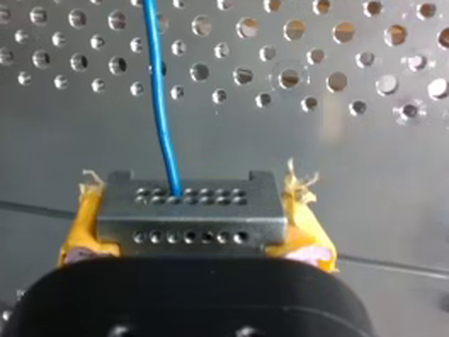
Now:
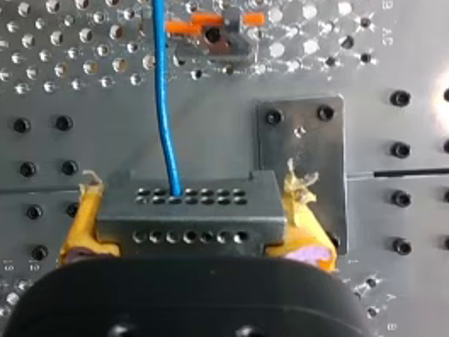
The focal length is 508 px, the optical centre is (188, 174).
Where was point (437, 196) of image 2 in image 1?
out of view
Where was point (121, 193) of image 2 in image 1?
on the gripper
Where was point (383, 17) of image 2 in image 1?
out of view
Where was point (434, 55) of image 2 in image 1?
out of view
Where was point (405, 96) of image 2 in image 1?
out of view
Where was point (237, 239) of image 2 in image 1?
moved
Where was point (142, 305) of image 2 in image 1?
on the gripper
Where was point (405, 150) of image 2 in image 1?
out of view
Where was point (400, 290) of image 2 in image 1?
out of view
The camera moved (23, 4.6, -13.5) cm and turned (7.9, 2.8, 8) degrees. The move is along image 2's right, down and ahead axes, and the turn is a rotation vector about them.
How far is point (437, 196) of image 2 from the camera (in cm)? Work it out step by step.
Match in image 1: out of view, so can't triangulate
Depth by eye: about 30.8 cm
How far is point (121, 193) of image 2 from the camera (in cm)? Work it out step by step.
Match in image 1: it moves with the camera, so can't triangulate
Depth by eye: about 12.6 cm
